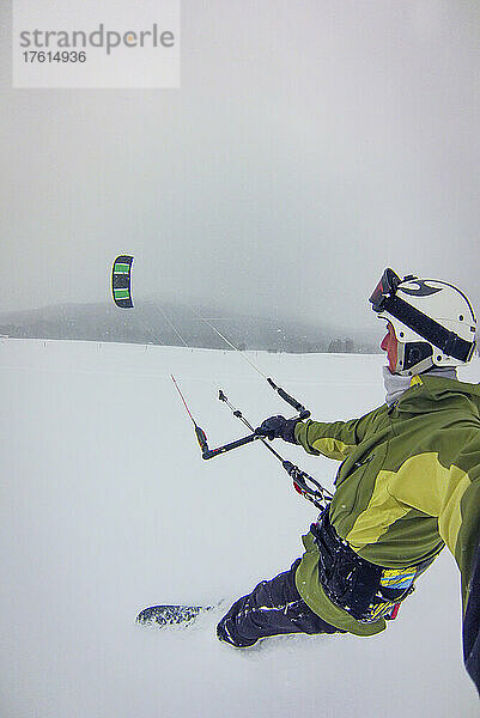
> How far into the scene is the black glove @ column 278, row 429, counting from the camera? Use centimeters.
271.4 cm or so.
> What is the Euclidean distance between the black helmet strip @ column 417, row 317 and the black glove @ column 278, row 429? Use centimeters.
90.0 cm
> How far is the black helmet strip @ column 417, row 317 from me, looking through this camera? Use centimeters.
I'd say 199.4 cm.
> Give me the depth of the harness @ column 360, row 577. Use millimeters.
Maybe 2122 mm.
